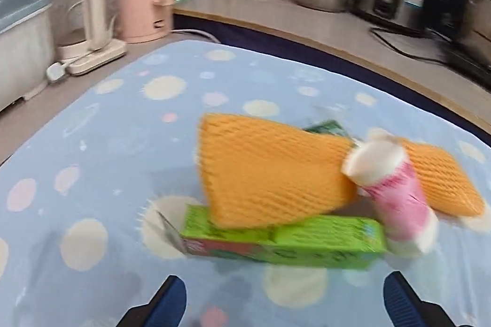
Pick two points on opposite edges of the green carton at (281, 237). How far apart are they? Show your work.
Physical span ≈ 14.9 cm
Edge pixels: (179, 230), (387, 246)
Span in the image = √((387 − 179)² + (246 − 230)²) = 209 px
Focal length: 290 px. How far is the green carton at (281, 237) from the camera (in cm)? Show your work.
Distance from the camera = focal length × physical span / span in the image = 290 × 14.9 / 209 = 20.7 cm
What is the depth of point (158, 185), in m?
0.254
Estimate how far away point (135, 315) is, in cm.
8.0
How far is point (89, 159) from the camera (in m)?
0.261
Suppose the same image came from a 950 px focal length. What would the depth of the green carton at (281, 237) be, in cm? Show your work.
Distance from the camera = focal length × physical span / span in the image = 950 × 14.9 / 209 = 67.7 cm
